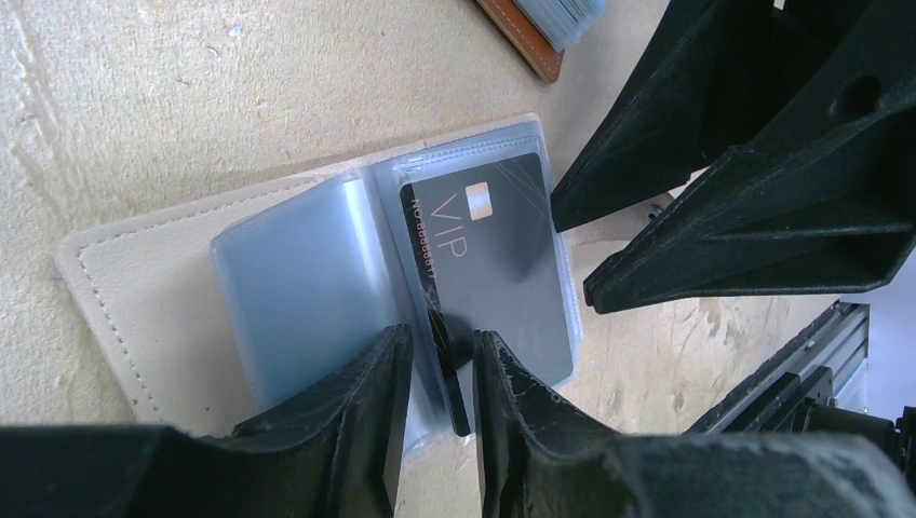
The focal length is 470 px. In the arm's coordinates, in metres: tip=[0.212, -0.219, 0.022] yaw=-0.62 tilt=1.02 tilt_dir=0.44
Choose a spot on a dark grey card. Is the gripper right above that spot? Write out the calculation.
Dark grey card: pixel (475, 209)
Spot straight below the gripper: (440, 338)
Error right in the image ≈ 0.008 m
Error up in the image ≈ 0.041 m
Image right, in the arm's axes = (cos(yaw), sin(yaw)) = (cos(-0.62), sin(-0.62)) = (0.814, -0.581)
Image up, in the arm's axes = (-sin(yaw), cos(yaw)) = (0.581, 0.814)
Move = error right * image right + error up * image up = 0.008 * (0.814, -0.581) + 0.041 * (0.581, 0.814) = (0.030, 0.029) m
New position = tip + move = (0.212, -0.219) + (0.030, 0.029) = (0.242, -0.190) m
Length of the move = sqrt(0.030^2 + 0.029^2) = 0.042 m
Lined up (within 0.02 m)? 0.042 >= 0.02, so no
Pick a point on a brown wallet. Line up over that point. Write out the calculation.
Brown wallet: pixel (544, 59)
Spot straight below the gripper: (440, 338)
Error right in the image ≈ 0.052 m
Error up in the image ≈ 0.105 m
Image right, in the arm's axes = (cos(yaw), sin(yaw)) = (cos(-0.62), sin(-0.62)) = (0.814, -0.581)
Image up, in the arm's axes = (-sin(yaw), cos(yaw)) = (0.581, 0.814)
Move = error right * image right + error up * image up = 0.052 * (0.814, -0.581) + 0.105 * (0.581, 0.814) = (0.103, 0.055) m
New position = tip + move = (0.212, -0.219) + (0.103, 0.055) = (0.315, -0.164) m
Length of the move = sqrt(0.103^2 + 0.055^2) = 0.117 m
Lined up before moving (within 0.02 m)? 0.117 >= 0.02, so no
